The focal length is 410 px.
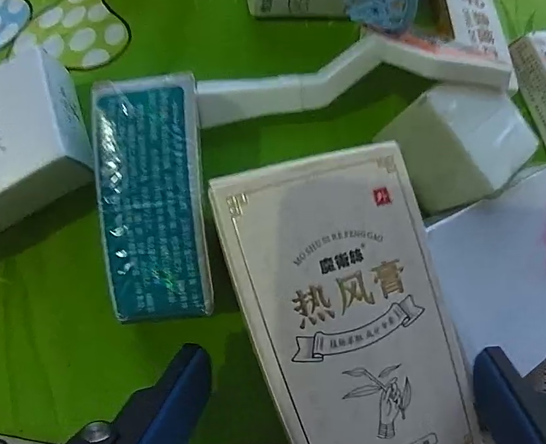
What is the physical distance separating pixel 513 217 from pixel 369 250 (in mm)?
65

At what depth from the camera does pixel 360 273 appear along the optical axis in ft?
0.321

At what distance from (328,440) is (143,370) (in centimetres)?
7.3

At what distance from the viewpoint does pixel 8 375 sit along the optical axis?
0.411 feet

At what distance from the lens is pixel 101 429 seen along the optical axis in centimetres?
7.6

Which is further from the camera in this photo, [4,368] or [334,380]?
[4,368]

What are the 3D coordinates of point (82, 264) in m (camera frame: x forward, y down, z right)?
(0.136, 0.014, -0.069)

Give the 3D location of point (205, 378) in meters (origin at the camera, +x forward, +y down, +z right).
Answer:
(0.112, 0.045, -0.021)

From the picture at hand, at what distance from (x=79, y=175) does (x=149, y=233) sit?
0.039m

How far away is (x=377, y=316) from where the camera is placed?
0.318 feet

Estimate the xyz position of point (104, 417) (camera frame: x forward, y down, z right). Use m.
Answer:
(0.129, 0.069, -0.064)

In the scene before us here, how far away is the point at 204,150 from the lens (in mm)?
148

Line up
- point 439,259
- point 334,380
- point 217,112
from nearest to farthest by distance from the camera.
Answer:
1. point 334,380
2. point 439,259
3. point 217,112

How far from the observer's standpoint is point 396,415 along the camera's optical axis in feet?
0.307

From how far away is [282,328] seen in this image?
0.094 metres

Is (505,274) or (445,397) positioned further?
(505,274)

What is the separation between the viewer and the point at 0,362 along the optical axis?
4.94 inches

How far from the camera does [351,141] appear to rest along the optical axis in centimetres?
15.7

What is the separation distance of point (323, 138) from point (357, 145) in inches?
0.55

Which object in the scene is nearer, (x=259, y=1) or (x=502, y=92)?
(x=502, y=92)

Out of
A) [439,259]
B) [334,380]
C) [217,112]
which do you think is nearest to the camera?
[334,380]

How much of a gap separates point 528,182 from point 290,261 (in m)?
0.097

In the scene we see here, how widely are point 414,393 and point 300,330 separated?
0.036m
